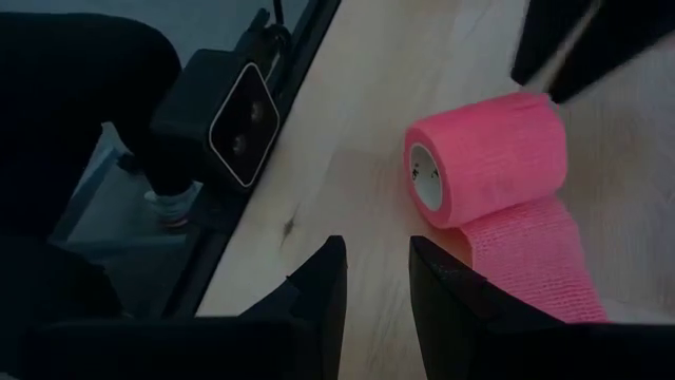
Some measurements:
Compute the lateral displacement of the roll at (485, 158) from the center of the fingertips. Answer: right by 4.1 cm
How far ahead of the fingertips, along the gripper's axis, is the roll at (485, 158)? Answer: approximately 2.4 cm
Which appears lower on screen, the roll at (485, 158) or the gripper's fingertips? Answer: the gripper's fingertips
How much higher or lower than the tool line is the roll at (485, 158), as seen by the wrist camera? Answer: up by 2.4 cm
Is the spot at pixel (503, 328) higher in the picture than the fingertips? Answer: no
